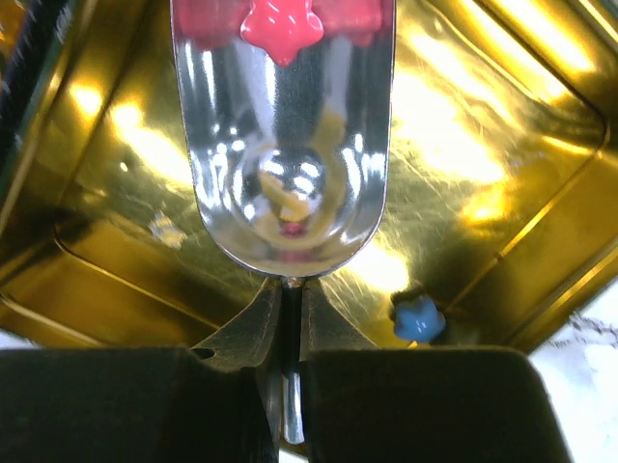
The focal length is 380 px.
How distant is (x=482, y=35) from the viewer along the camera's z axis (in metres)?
0.133

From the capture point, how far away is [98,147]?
14.3 centimetres

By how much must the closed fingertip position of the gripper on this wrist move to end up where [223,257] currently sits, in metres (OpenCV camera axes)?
(-0.032, -0.009, 0.016)

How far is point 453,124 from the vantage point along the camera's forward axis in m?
0.147

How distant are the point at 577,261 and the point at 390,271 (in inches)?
2.80

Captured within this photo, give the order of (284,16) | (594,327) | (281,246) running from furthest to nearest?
1. (594,327)
2. (281,246)
3. (284,16)

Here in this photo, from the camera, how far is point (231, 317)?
0.178 meters

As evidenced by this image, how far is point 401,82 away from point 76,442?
14.2 cm

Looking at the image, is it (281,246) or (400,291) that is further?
(400,291)

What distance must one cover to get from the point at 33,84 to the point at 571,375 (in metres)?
0.268

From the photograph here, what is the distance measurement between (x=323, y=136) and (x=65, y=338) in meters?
0.116

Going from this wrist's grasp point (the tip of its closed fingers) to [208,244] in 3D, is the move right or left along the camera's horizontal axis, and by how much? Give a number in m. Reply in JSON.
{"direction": "left", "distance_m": 0.038}

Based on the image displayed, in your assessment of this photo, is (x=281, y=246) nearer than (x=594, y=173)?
Yes

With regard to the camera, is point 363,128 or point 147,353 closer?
point 147,353

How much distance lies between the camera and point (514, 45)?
0.135 m

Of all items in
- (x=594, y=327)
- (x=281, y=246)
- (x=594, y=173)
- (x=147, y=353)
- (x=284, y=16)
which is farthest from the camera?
(x=594, y=327)

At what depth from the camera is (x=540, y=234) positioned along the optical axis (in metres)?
0.157

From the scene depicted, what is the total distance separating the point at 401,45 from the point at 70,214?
5.68 inches

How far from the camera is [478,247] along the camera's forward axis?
0.553ft

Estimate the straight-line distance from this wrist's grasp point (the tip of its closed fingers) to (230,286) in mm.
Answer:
38

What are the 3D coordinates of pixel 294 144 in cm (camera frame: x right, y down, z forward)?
(-0.5, -2.6, 11.1)

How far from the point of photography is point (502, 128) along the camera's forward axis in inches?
5.87

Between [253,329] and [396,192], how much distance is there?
0.093 m

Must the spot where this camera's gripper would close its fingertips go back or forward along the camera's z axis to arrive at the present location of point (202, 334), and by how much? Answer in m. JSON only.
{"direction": "forward", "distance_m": 0.023}

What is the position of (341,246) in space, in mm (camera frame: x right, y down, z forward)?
(9, 4, 119)

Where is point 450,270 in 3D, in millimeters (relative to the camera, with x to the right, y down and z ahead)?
(64, 17, 173)

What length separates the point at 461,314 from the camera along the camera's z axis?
6.81 inches
